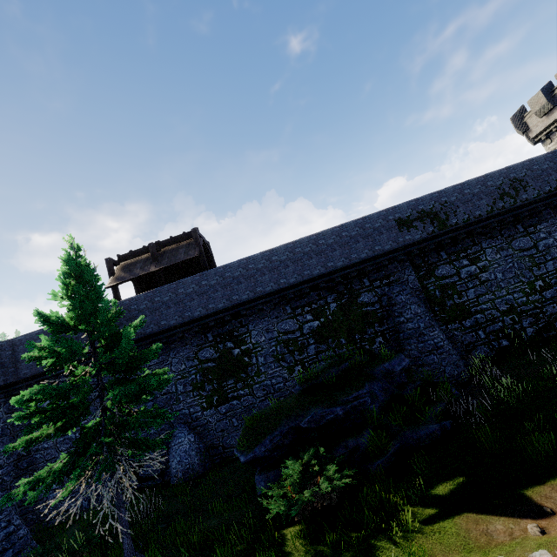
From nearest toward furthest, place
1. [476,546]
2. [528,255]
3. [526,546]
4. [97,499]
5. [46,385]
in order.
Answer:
[526,546], [476,546], [46,385], [97,499], [528,255]

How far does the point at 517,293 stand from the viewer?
642 inches

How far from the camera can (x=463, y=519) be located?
6.37 meters

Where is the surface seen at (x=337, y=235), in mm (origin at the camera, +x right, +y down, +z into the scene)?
(3583, -2627, 16984)

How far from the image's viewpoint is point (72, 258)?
32.4 ft

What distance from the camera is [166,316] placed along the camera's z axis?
16.6 m

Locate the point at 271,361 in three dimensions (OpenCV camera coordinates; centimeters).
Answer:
(-38, 487, 1633)

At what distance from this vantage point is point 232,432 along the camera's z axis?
1573 centimetres

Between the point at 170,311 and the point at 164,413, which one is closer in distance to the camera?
the point at 164,413

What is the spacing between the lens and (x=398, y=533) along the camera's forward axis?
6.46m

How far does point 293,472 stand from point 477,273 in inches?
608

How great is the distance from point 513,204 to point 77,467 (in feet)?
77.9

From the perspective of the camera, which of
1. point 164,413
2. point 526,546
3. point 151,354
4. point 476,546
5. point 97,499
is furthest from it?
point 97,499

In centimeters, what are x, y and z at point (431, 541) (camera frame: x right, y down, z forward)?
(332, 572, 605)

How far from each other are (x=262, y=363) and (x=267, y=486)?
7077 millimetres

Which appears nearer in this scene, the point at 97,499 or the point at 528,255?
the point at 97,499

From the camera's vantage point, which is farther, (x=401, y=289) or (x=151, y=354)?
(x=401, y=289)

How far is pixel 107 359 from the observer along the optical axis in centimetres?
933

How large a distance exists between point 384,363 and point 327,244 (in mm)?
7707

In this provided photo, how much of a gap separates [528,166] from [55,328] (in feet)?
83.8

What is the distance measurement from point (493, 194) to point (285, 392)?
56.5 feet

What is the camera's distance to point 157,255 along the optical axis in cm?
1841

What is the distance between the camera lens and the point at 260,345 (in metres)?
16.5
